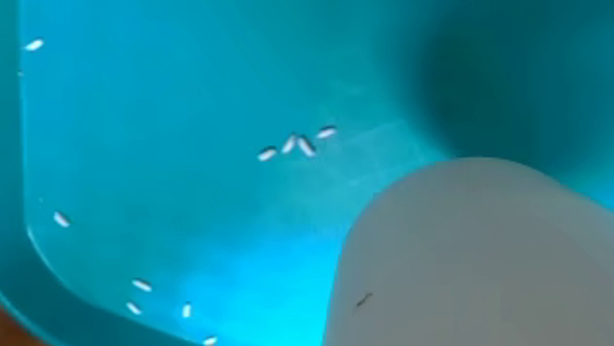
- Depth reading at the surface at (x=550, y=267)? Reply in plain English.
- Somewhere near 8.2 centimetres.
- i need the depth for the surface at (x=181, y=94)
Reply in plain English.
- Somewhere near 17.7 centimetres.
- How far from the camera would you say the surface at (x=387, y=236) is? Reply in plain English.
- That's 12.6 centimetres.
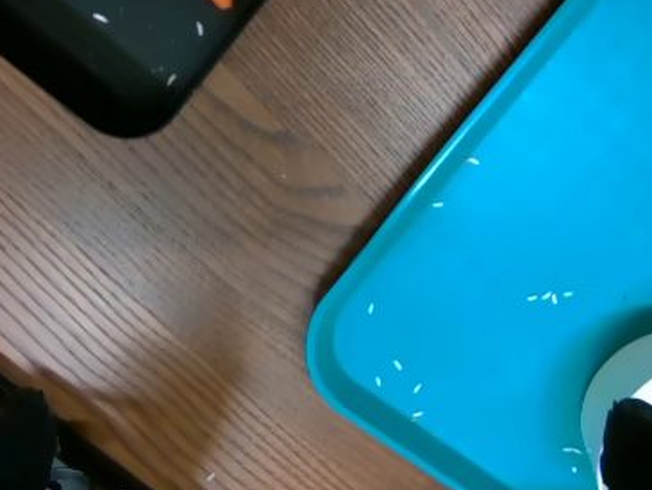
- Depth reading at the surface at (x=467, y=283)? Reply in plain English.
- Somewhere near 30.5 centimetres.
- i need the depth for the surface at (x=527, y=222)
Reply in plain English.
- Somewhere near 29.6 centimetres.
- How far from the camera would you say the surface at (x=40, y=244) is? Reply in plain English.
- That's 29.7 centimetres.
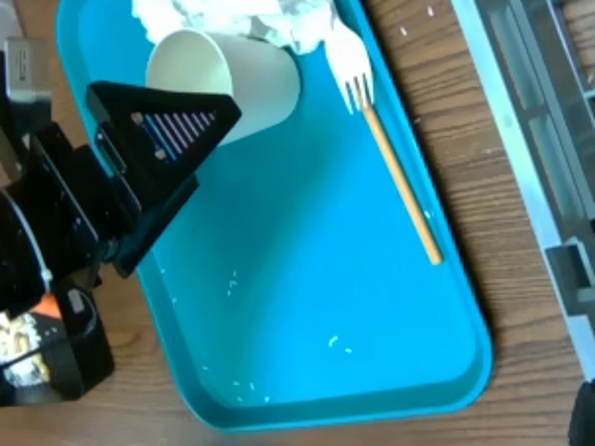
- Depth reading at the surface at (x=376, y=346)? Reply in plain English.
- Somewhere near 44.6 centimetres.
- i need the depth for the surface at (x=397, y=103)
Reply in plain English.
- Somewhere near 37.9 centimetres.
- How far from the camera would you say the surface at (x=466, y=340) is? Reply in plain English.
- That's 40.5 centimetres.
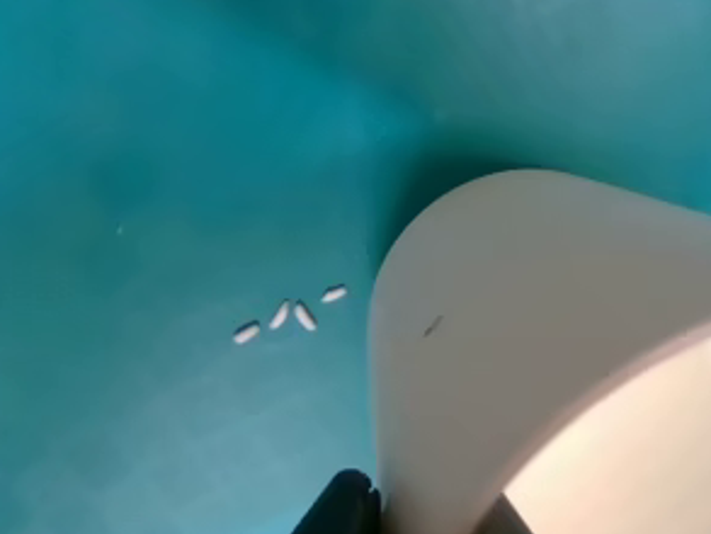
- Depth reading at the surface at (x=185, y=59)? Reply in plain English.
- Somewhere near 14.2 centimetres.
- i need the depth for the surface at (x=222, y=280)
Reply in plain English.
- Somewhere near 15.6 centimetres.
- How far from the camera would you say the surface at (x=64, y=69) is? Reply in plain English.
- That's 14.2 centimetres.
